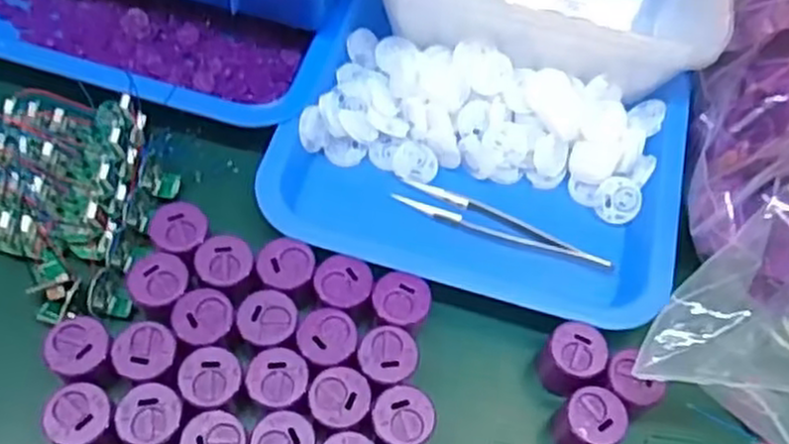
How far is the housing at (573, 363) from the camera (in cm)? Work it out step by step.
Edges: (568, 321), (568, 394)
Physical size across the line of sight ≈ 3.7 cm
Apparent size = 394 - 321 = 73 px
Focal length ≈ 760 px
Depth = focal length × physical size / apparent size = 760 × 3.7 / 73 = 38.5 cm
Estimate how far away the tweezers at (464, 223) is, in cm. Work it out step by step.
Edges: (405, 183), (604, 259)
Physical size across the line of sight ≈ 11.9 cm
Apparent size = √((604 - 405)² + (259 - 183)²) = 213 px
Depth = focal length × physical size / apparent size = 760 × 11.9 / 213 = 42.5 cm
